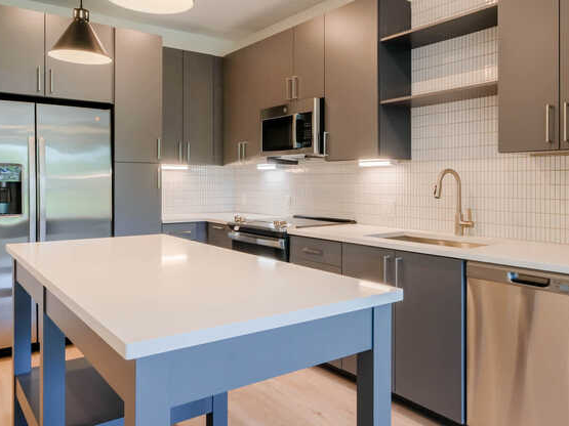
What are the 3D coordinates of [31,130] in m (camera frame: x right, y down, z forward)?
(-1.76, -0.57, 3.29)

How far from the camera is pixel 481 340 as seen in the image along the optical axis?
209cm

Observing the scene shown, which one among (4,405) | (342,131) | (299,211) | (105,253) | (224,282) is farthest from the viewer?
(299,211)

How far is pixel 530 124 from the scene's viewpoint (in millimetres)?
2109

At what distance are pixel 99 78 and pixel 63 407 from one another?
2.68m

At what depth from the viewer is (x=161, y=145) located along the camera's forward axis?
3.91 m

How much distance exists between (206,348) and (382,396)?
53cm

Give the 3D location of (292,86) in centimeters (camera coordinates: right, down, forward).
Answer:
(6, -96, 355)

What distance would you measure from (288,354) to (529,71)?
1806 millimetres

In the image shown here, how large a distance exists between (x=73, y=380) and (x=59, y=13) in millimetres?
3273

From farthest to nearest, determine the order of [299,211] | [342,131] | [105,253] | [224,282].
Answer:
[299,211]
[342,131]
[105,253]
[224,282]

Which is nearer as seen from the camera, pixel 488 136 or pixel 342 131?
pixel 488 136

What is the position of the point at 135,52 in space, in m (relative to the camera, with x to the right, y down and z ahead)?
(-1.18, -1.28, 3.75)

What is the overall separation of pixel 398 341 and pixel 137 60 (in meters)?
2.91

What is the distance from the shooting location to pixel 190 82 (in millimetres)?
4318

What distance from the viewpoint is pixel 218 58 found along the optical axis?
447 centimetres

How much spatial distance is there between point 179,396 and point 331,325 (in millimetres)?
400

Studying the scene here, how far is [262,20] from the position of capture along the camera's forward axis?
14.3 ft

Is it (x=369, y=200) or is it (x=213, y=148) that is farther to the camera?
(x=213, y=148)

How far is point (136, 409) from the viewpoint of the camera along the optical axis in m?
0.86

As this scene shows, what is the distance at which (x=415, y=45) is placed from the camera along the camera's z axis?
3.01 m

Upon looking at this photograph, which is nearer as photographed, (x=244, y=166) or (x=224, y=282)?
(x=224, y=282)

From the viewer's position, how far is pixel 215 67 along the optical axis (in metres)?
4.45
